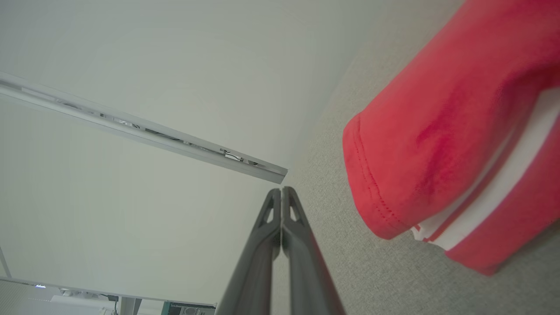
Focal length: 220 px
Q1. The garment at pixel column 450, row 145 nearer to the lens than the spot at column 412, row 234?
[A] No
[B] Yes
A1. B

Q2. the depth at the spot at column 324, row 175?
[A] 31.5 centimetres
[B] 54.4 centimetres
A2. A

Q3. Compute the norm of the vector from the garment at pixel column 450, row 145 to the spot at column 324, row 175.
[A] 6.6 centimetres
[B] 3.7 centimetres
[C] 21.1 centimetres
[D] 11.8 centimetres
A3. C

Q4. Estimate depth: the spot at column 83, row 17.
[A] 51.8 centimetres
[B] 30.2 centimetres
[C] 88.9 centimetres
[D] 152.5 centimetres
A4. A

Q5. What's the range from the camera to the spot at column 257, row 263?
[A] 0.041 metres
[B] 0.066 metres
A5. B

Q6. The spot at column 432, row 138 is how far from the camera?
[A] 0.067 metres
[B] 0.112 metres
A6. B

